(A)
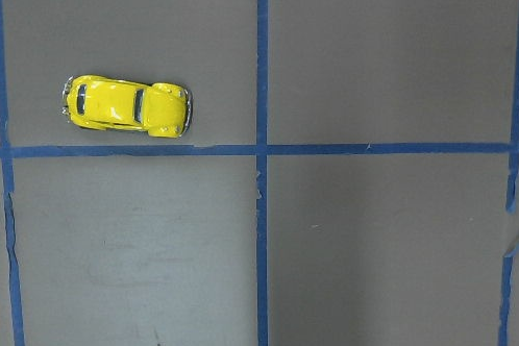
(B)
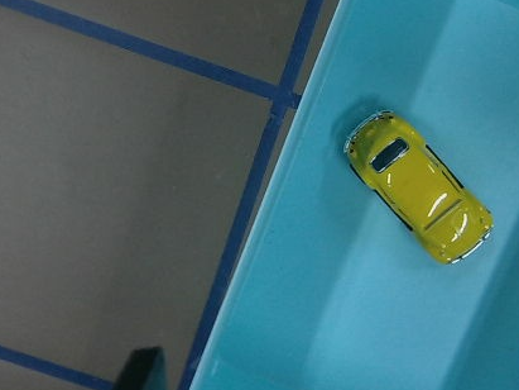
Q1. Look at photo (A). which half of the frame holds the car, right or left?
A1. Left.

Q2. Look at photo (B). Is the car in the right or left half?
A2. Right.

